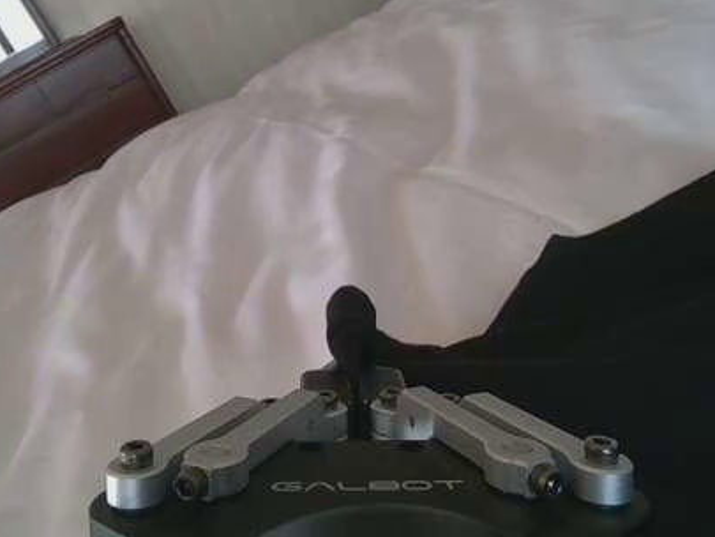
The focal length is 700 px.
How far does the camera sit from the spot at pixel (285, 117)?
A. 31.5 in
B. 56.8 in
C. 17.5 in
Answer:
A
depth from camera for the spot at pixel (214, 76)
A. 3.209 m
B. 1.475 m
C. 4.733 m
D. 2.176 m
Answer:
A
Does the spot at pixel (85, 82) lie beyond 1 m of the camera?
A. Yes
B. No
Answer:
A
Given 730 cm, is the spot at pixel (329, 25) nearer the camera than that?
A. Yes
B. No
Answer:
A
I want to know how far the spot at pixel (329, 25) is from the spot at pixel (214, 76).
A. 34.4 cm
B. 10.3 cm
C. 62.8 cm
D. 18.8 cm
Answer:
C
